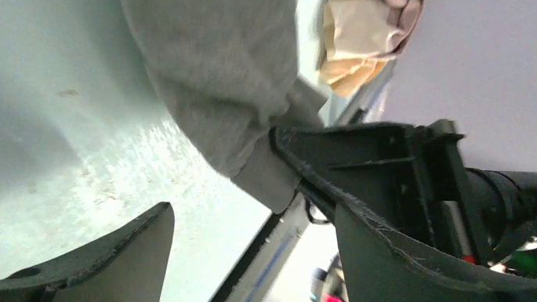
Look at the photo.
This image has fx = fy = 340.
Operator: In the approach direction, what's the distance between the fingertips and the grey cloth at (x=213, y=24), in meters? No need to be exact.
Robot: about 0.05 meters
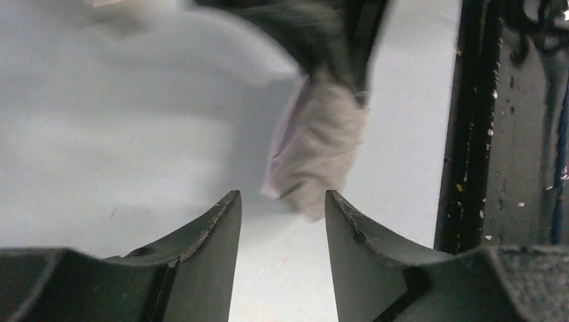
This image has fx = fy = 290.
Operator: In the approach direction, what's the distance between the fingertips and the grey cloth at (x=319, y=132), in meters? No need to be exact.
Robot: about 0.04 meters
